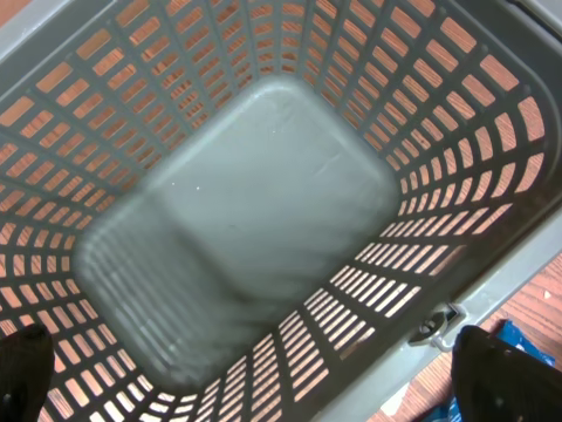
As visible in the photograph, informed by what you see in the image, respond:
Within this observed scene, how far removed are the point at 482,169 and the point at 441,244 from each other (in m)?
0.06

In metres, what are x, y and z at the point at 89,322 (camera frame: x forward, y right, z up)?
(0.382, -0.201, -0.118)

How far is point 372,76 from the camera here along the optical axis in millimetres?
334

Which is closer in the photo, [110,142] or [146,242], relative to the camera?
[110,142]

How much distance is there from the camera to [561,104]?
0.649 ft

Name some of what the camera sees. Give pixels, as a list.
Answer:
- basket (527, 177)

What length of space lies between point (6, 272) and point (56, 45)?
0.21m

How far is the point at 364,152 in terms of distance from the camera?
1.481 ft

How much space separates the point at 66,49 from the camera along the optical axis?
0.696 feet

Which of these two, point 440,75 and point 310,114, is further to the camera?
point 310,114

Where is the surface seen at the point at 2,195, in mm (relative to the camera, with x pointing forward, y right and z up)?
(271, -212, 12)

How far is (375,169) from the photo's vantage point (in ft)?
1.48

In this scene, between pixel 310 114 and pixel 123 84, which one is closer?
pixel 123 84

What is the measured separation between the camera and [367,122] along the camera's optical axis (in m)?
0.41

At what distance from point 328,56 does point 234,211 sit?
0.19 meters

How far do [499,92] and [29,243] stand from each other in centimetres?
39.0

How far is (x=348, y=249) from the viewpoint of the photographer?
17.27 inches

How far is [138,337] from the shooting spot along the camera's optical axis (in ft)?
1.38
